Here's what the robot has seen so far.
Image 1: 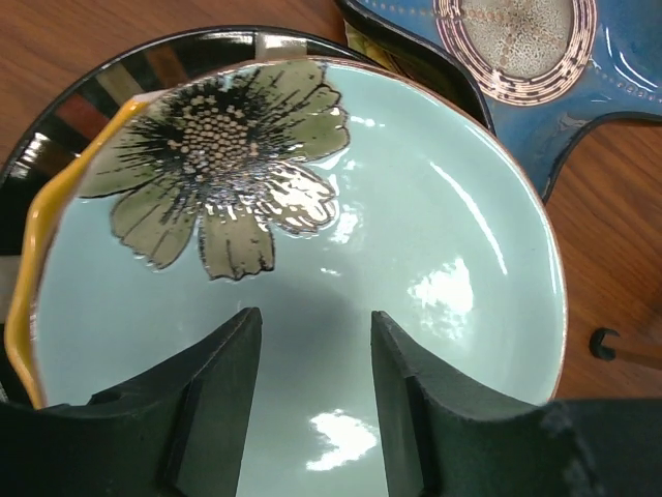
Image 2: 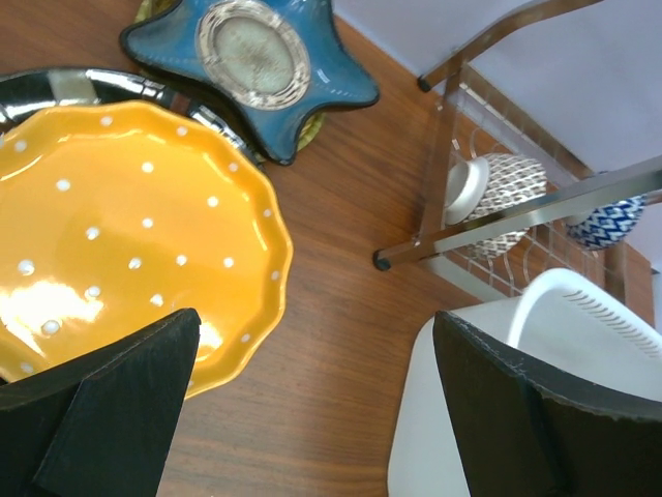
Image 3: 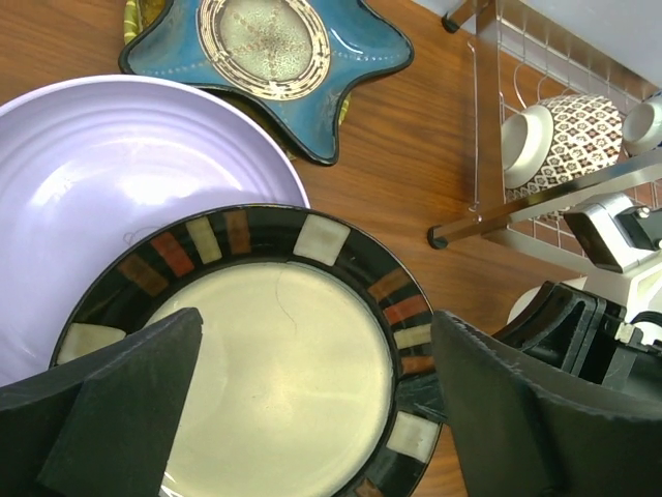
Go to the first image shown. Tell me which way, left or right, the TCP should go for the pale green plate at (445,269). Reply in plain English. For the pale green plate at (445,269), it's right.
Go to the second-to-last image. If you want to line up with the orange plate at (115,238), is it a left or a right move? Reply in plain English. Left, that's it.
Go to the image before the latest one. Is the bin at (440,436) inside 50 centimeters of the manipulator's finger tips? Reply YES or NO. YES
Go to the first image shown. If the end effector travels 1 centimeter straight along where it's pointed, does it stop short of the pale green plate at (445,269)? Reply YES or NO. YES
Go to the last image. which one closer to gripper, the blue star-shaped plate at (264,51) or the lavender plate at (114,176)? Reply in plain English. The lavender plate is the nearer one.
